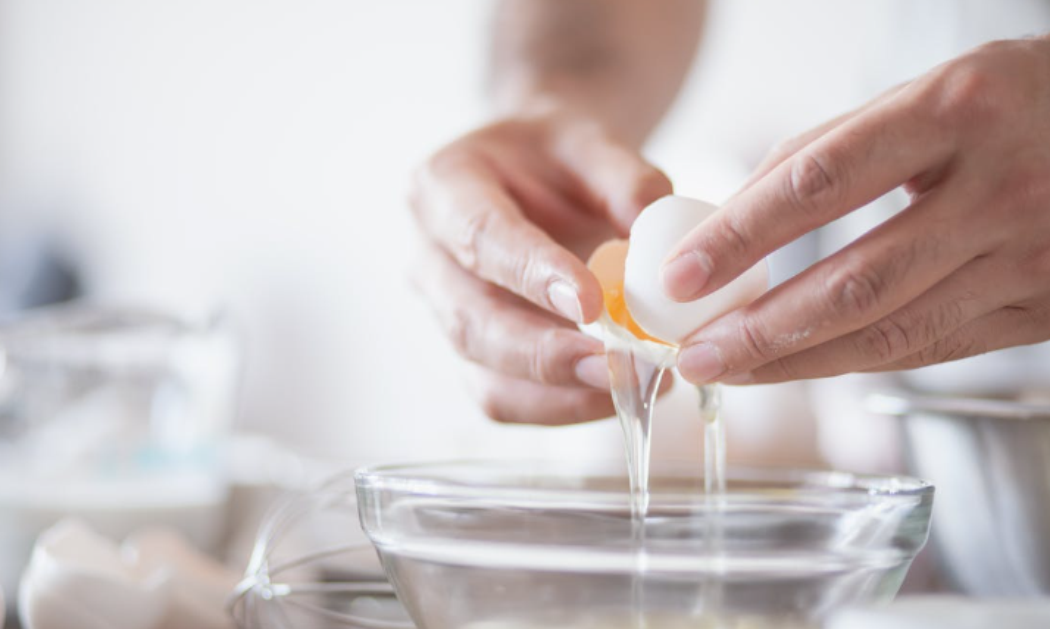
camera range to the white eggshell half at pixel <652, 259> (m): 0.483
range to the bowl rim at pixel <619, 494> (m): 0.471
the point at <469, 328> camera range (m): 0.597
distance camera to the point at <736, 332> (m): 0.468
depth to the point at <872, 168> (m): 0.442
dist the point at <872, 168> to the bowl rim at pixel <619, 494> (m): 0.118
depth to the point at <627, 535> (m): 0.427
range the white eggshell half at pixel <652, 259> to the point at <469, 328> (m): 0.130
